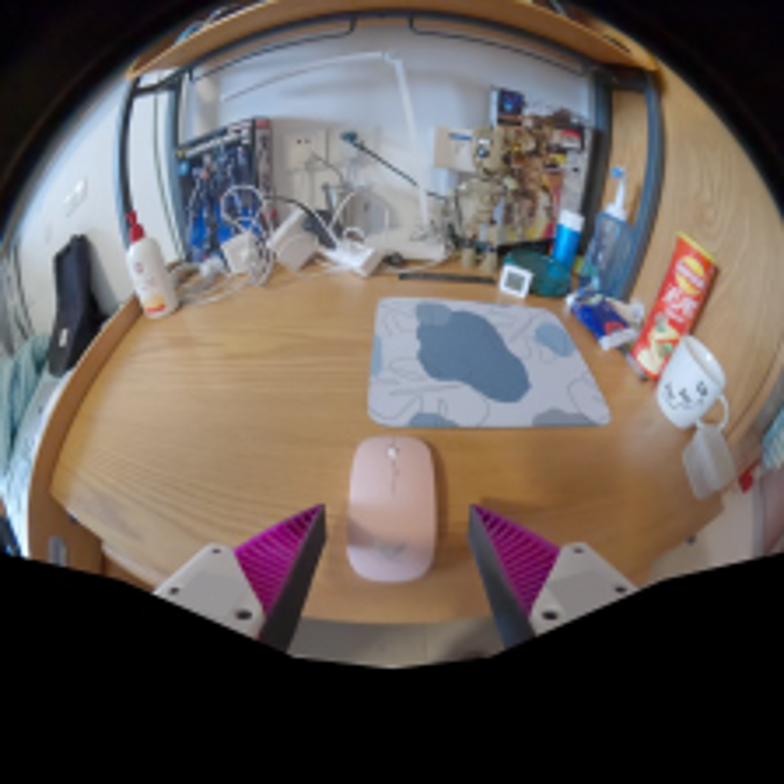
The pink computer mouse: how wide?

2.1 inches

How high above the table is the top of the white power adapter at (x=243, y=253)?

2.4 inches

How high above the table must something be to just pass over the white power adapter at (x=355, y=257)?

1.8 inches

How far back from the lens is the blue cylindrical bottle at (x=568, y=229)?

16.9 inches

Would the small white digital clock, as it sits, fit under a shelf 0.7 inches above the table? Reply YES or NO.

NO

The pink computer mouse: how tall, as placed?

0.9 inches

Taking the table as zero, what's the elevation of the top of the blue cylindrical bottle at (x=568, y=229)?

4.8 inches

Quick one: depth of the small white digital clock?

16.5 inches

